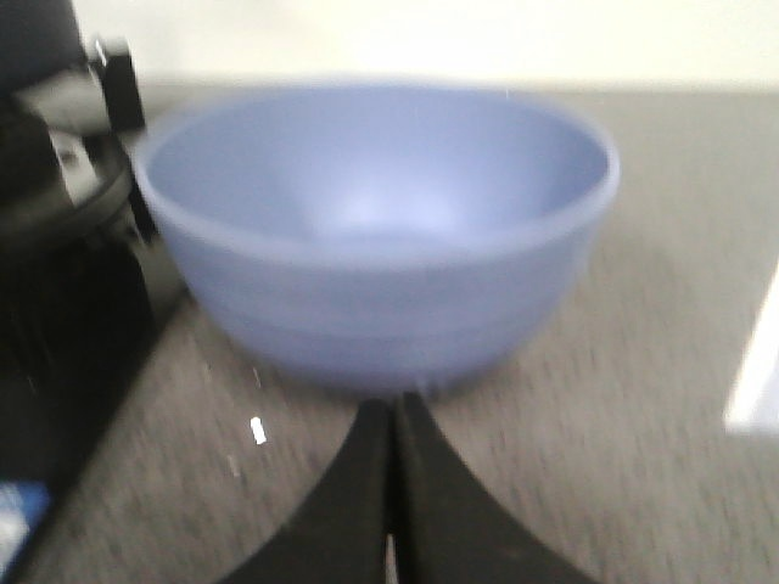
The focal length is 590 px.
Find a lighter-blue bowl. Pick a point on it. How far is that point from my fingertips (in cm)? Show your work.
Where the fingertips would meet: at (397, 441), depth ~ 11.7 cm
Lighter-blue bowl: at (380, 236), depth ~ 27.6 cm
Ahead = object depth - fingertip depth = 27.6 - 11.7 = 15.9 cm
Right of the fingertips ~ -0.7 cm
Down from the fingertips ~ -5.2 cm
Distance = sqrt(ahead**2 + right**2 + down**2) = sqrt(15.9**2 + (-0.7)**2 + (-5.2)**2) = 16.7 cm
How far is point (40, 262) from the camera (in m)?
0.271
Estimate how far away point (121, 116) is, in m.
0.362
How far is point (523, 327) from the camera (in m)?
0.165
